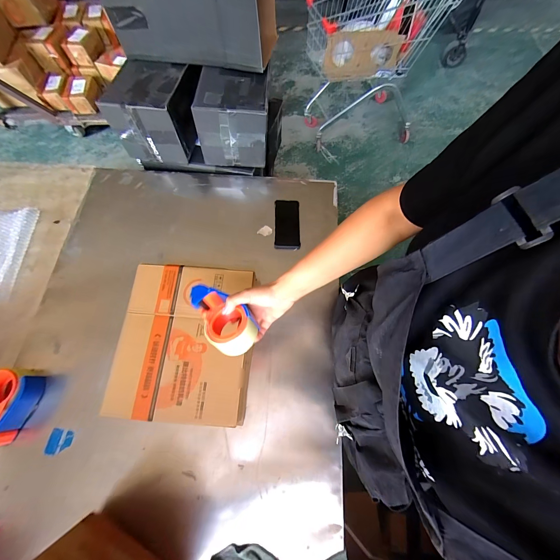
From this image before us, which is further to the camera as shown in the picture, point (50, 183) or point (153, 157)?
point (50, 183)

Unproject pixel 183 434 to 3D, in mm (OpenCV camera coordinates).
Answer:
(-220, 351, 608)

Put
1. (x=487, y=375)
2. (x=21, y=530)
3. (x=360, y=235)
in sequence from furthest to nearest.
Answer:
(x=21, y=530) > (x=360, y=235) > (x=487, y=375)

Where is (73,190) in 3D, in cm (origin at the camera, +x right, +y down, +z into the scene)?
(-74.2, -32.1, 96.1)

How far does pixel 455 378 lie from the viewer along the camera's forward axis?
211 millimetres

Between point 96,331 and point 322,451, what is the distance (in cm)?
66.3

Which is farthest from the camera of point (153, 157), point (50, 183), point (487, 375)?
point (50, 183)

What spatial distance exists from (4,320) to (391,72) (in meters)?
2.41

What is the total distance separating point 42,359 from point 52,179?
0.69 meters

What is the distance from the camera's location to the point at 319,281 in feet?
1.54

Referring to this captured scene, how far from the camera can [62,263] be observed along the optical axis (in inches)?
31.48

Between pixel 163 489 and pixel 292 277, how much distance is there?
1.762 ft

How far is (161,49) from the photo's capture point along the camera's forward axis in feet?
2.61

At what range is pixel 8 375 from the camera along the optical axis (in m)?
0.63

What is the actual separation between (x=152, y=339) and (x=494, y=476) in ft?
2.06

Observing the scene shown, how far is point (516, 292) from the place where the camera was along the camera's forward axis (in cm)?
17.5

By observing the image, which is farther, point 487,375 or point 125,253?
point 125,253

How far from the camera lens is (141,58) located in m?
0.84

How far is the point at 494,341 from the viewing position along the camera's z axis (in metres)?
0.19

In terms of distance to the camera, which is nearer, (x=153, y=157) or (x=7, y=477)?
(x=7, y=477)

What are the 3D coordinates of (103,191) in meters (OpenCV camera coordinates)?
(-0.543, -0.272, 0.826)

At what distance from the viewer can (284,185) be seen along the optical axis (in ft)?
2.87

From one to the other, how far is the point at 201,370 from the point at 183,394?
61 mm
